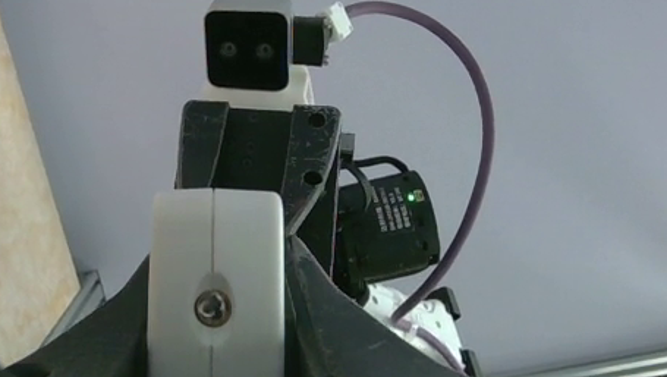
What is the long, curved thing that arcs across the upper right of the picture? It is a purple cable.
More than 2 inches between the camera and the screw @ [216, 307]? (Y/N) Y
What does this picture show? It shows a close view of black and white robot parts, with a cable looping out to the right against a plain greyish background.
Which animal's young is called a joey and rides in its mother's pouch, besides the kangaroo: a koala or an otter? A koala.
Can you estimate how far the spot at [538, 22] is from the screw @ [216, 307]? Roughly 33.7 inches
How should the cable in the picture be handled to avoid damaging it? Gently, without pulling or kinking it.
